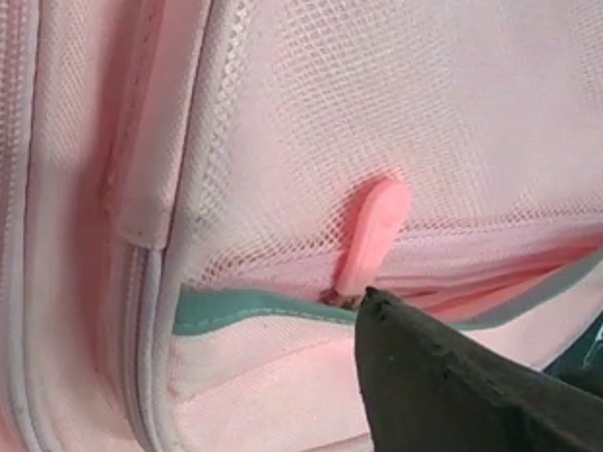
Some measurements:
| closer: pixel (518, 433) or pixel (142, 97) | pixel (518, 433) |
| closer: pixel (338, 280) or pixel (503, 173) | pixel (338, 280) |
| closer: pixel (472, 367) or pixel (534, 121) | pixel (472, 367) |
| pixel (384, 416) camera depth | 13.4 cm |
